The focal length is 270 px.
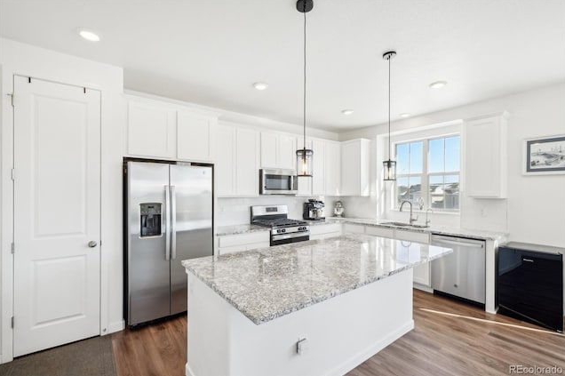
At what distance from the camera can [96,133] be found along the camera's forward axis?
102 inches

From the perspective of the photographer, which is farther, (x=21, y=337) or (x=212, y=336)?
(x=21, y=337)

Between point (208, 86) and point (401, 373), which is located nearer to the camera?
point (401, 373)

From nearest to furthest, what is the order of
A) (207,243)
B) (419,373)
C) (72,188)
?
(419,373), (72,188), (207,243)

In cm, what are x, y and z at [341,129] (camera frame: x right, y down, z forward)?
(118, -117, 536)

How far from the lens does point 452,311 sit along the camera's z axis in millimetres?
3186

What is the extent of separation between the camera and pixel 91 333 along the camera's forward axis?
257cm

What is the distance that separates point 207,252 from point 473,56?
333 centimetres

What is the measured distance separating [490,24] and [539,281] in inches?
103

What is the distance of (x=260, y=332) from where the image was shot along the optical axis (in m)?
1.60

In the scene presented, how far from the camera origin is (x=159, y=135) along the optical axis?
2960mm

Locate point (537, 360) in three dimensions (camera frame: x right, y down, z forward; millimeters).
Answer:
(2137, 1442, 2253)

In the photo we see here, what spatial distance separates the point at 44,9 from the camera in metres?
1.85

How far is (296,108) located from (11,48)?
3017 mm

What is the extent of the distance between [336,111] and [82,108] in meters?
3.19

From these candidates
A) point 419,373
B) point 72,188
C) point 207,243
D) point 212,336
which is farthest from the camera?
point 207,243

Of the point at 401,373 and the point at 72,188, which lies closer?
the point at 401,373

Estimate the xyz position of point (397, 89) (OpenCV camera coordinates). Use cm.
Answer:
(137, -118, 321)

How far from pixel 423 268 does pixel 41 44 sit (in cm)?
491

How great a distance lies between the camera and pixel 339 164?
17.3 feet

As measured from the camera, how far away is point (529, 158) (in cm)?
327

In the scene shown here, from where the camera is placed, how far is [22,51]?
7.43 ft

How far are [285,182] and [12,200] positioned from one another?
3.14 metres
